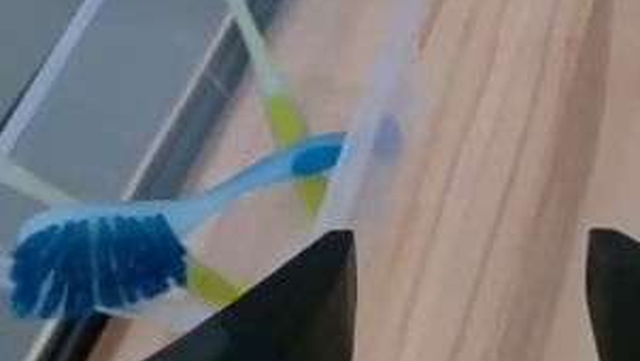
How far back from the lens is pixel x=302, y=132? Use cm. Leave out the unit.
44.2

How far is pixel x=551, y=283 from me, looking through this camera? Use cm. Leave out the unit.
41.4

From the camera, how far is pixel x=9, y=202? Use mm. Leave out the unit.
364

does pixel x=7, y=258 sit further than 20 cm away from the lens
yep

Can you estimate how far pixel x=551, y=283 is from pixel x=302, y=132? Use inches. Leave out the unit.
7.2

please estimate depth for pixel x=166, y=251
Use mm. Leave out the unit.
303

